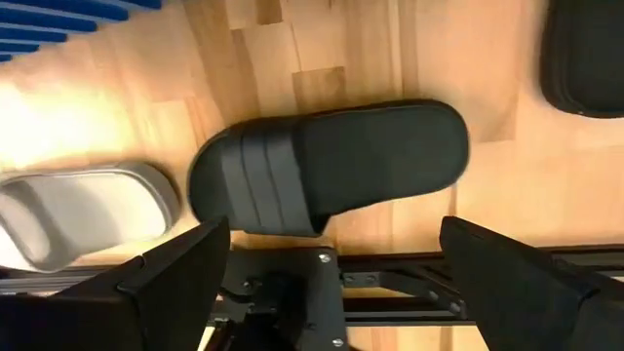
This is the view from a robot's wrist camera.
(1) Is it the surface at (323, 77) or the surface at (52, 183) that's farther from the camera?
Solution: the surface at (52, 183)
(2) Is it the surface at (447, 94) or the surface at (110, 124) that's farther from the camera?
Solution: the surface at (110, 124)
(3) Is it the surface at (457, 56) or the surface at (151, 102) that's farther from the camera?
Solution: the surface at (151, 102)
